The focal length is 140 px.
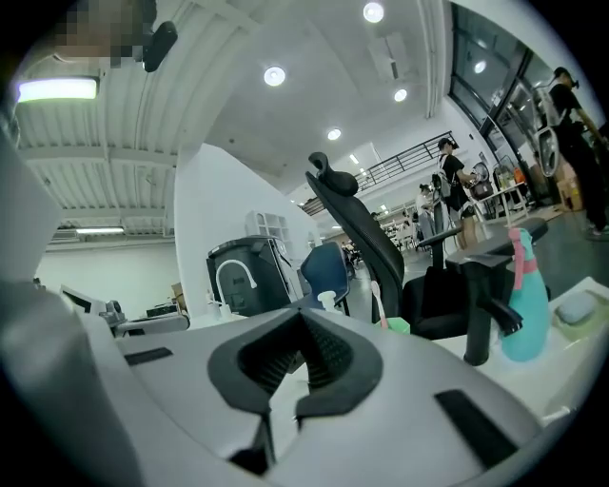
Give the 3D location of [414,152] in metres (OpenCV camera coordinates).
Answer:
(4.142, -3.232, 4.076)

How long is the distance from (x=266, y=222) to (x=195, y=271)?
6.114 feet

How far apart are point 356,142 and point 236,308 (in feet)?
21.60

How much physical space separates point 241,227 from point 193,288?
1.63 metres

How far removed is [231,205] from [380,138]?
20.025 ft

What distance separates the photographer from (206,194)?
2.10 meters

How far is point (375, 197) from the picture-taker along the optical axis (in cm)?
521.9

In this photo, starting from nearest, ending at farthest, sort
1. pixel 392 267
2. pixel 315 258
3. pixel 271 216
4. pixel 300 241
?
pixel 392 267
pixel 315 258
pixel 271 216
pixel 300 241

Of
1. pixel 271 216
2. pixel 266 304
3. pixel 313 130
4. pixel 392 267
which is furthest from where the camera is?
pixel 313 130

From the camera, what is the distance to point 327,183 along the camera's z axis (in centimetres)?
50.6

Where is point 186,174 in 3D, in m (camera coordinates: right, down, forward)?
(-1.251, -0.693, 1.207)

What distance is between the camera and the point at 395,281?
32.4cm

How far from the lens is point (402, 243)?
4028 millimetres

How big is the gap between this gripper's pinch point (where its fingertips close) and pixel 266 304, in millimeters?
1054

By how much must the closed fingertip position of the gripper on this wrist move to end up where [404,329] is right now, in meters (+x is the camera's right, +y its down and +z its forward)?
(0.172, 0.094, 0.075)

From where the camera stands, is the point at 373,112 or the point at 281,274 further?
the point at 373,112

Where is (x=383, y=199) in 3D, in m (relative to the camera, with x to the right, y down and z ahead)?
(3.100, -1.558, 5.061)

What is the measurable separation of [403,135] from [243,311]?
7086 millimetres

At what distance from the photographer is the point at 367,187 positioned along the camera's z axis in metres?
5.35

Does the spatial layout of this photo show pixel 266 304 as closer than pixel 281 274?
Yes

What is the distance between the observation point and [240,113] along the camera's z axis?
324.3 centimetres

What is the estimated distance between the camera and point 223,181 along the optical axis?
8.166ft

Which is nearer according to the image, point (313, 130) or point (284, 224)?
point (284, 224)

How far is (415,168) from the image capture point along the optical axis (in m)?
4.21

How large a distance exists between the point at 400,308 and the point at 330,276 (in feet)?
2.52

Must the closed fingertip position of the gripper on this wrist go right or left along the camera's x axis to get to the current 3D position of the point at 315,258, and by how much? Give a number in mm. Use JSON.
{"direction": "right", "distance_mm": 110}

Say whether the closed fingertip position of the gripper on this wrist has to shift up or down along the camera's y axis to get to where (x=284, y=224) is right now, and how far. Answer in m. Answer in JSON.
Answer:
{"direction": "up", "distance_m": 0.391}
